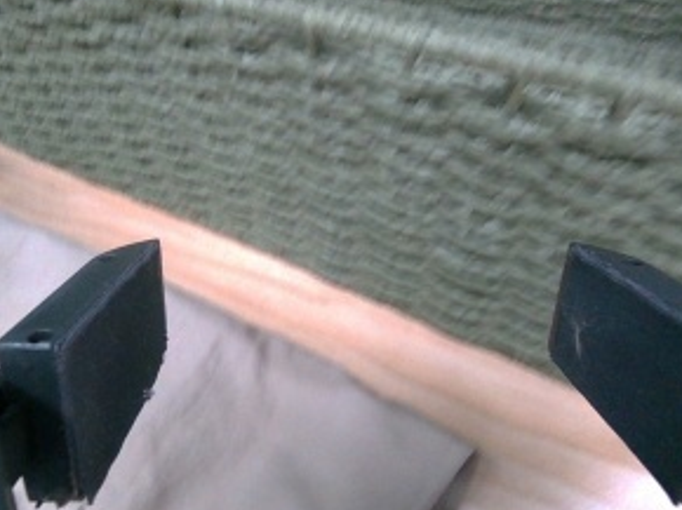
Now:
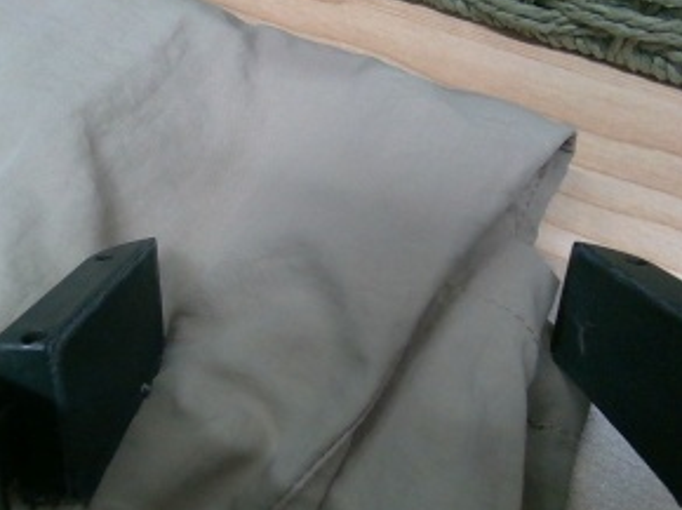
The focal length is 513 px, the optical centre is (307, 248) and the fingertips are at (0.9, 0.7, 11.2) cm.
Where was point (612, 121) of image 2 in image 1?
[516, 413]
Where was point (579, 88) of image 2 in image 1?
[494, 384]
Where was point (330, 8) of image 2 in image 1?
[320, 305]
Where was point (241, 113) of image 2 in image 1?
[255, 410]
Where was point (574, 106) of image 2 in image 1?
[490, 398]
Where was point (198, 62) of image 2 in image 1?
[227, 369]
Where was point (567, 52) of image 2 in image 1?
[487, 351]
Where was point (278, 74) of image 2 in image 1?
[280, 380]
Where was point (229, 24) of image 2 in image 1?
[248, 337]
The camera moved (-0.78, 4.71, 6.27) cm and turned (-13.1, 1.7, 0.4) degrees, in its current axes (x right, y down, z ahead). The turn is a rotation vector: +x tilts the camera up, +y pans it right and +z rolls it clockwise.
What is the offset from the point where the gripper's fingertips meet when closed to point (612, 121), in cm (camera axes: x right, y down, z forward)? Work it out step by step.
In image 1: (516, 413)
Lens distortion: small
Without the rotation = (516, 413) rotated by (13.1, -1.7, -0.4) degrees = (490, 288)
Parallax in y = 288 - 121 = 167 px
Pixels from centre = 288 - 248 = 40 px
Depth = (focal length * move down - pixels from centre * move ahead) / parallax = (513 * 4.71 - 40 * 6.27) / 167 = (2416.23 - 250.8) / 167 = 2165.43 / 167 = 13.0 cm
Right of the camera = (x - centre x) * depth / focal length = (612 - 307) * 13.0 / 513 = 7.7 cm
Down from the camera = (y - centre y) * depth / focal length = (121 - 248) * 13.0 / 513 = -3.2 cm
From the fingertips = (right, down, depth) - fingertips = (7.7, -3.2, 13.0) - (0.9, 0.7, 11.2) = (6.8, -3.9, 1.8) cm
Between the fingers? no
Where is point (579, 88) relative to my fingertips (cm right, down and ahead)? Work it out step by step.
In image 1: (494, 384)
Lens distortion: small
Without the rotation = (494, 384) rotated by (13.1, -1.7, -0.4) degrees = (472, 262)
Parallax in y = 262 - 88 = 174 px
Pixels from centre = 262 - 248 = 14 px
Depth = (focal length * move down - pixels from centre * move ahead) / parallax = (513 * 4.71 - 14 * 6.27) / 174 = (2416.23 - 87.78) / 174 = 2328.45 / 174 = 13.4 cm
Right of the camera = (x - centre x) * depth / focal length = (579 - 307) * 13.4 / 513 = 7.1 cm
Down from the camera = (y - centre y) * depth / focal length = (88 - 248) * 13.4 / 513 = -4.2 cm
From the fingertips = (right, down, depth) - fingertips = (7.1, -4.2, 13.4) - (0.9, 0.7, 11.2) = (6.2, -4.9, 2.2) cm
Between the fingers? no
